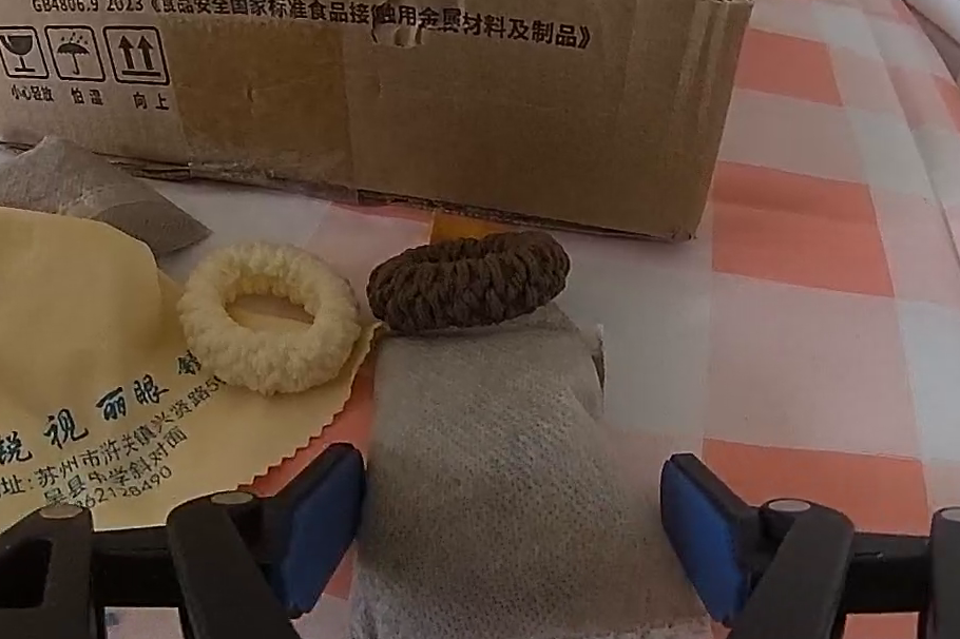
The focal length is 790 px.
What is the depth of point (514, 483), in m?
0.132
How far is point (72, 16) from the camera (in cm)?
19.4
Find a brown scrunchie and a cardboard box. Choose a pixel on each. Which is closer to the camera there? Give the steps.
Brown scrunchie: pixel (468, 274), depth ≈ 17.2 cm
Cardboard box: pixel (437, 111), depth ≈ 20.0 cm
Comparison: 17.2 < 20.0
Answer: brown scrunchie
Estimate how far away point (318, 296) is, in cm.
18.6
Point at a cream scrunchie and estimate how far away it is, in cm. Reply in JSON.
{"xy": [266, 316], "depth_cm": 18.7}
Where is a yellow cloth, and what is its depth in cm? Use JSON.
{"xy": [3, 343], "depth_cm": 15.5}
